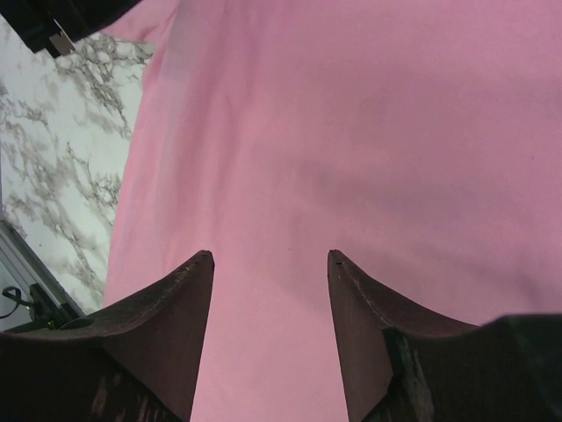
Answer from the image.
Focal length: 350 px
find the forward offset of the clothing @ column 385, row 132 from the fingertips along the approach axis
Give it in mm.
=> 76 millimetres
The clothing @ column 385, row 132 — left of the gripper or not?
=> No
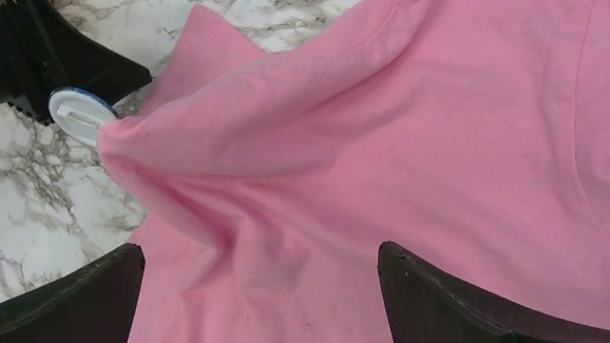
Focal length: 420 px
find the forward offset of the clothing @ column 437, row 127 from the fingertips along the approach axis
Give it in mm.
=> 129 millimetres
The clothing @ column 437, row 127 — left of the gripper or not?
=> No
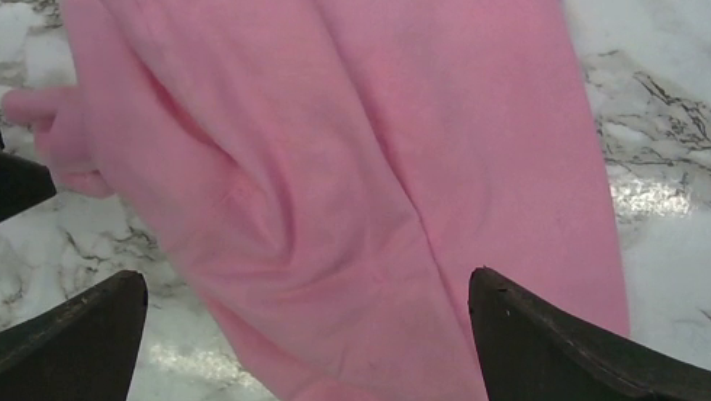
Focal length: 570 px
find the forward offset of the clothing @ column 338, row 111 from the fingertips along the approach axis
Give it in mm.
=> 105 millimetres
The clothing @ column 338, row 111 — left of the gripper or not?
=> No
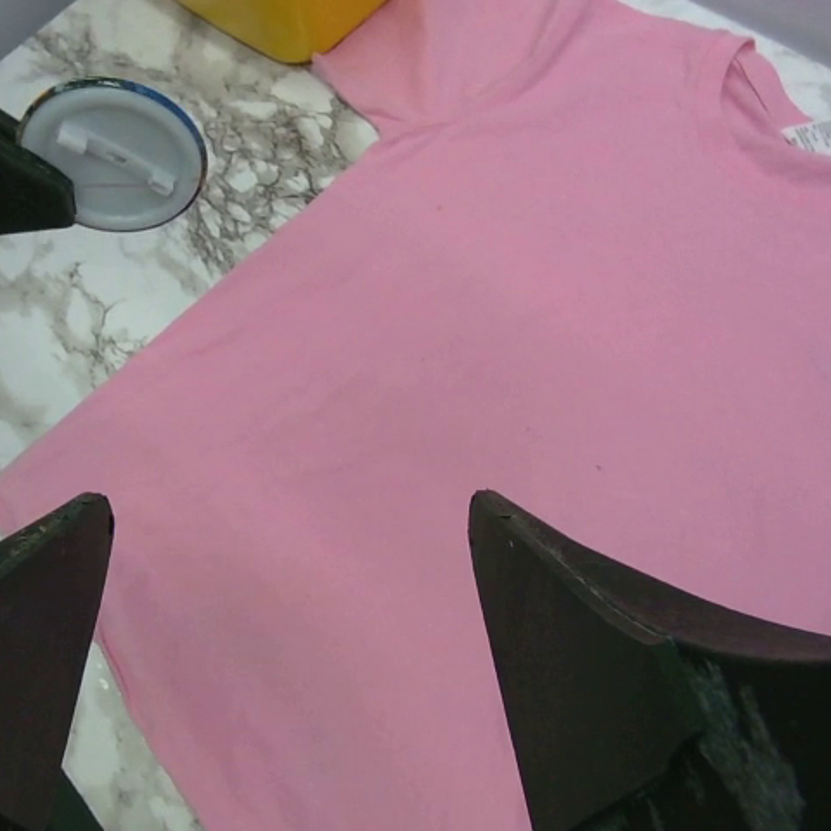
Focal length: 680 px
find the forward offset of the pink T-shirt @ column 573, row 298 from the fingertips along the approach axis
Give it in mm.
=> 271 millimetres
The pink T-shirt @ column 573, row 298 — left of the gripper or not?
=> No
